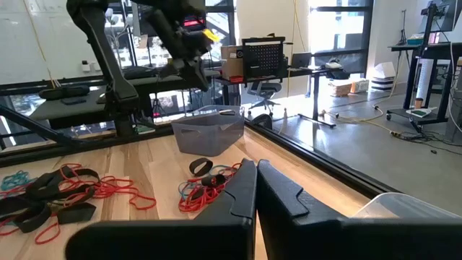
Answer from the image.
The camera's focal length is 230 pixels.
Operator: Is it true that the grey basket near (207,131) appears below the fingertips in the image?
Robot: no
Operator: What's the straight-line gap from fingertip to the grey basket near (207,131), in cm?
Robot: 44.6 centimeters
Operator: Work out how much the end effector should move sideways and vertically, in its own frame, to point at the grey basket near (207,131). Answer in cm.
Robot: left 7.7 centimeters, then down 13.7 centimeters
